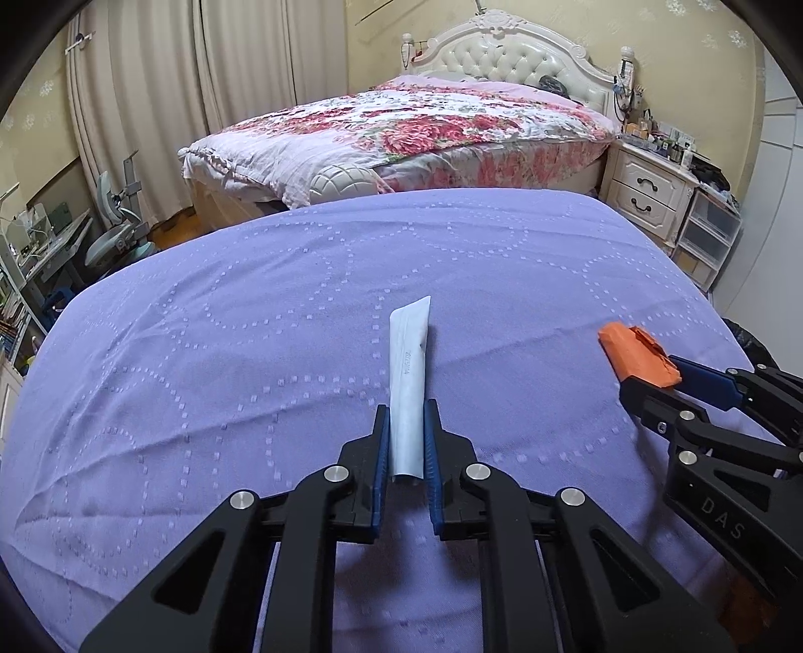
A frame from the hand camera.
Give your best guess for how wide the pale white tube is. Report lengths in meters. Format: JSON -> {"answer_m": 0.015}
